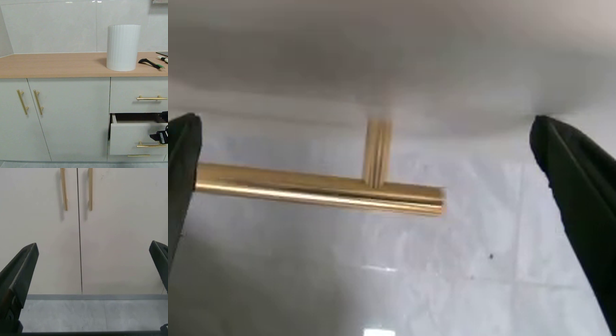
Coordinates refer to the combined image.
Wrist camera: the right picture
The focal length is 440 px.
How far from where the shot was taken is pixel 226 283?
0.572 meters

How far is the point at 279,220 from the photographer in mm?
567

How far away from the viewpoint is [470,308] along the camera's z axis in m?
0.596

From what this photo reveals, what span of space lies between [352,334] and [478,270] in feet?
0.596

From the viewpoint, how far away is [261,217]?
0.561 m

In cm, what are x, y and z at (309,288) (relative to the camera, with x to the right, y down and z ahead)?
(-11.0, 15.8, 58.5)

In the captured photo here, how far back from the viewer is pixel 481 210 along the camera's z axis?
0.585 metres

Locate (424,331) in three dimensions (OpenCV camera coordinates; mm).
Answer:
(39, 211, 597)

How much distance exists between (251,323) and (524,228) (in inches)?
14.67

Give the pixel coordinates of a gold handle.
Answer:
(244,183)

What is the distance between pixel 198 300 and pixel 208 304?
0.045 feet

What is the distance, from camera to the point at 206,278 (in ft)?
1.859

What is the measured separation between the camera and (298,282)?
58.1cm

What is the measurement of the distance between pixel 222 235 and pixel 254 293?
8.9 centimetres

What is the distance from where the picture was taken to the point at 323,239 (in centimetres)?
58.0
